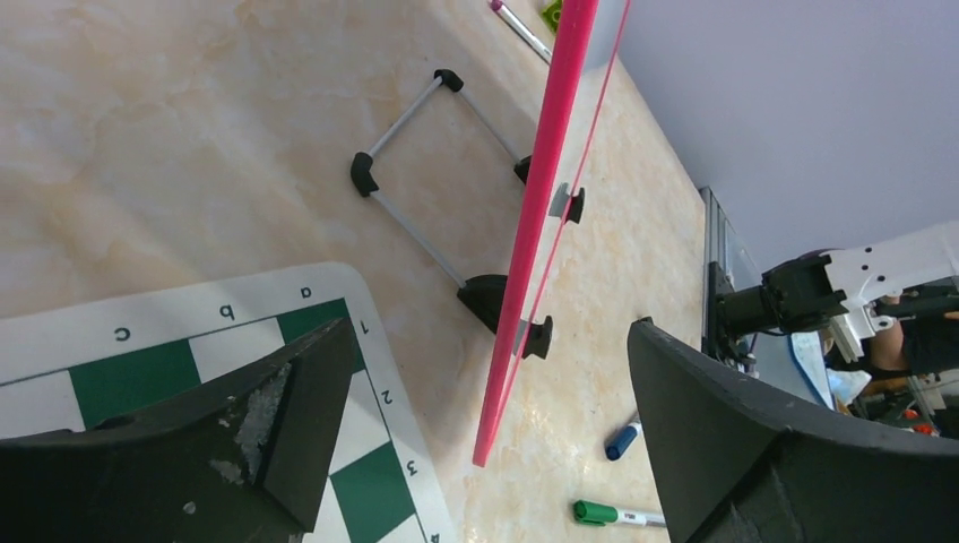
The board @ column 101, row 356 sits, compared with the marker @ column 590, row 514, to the left in the photo.
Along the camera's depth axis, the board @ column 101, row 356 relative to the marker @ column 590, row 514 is closer.
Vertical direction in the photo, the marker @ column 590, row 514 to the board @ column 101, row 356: up.
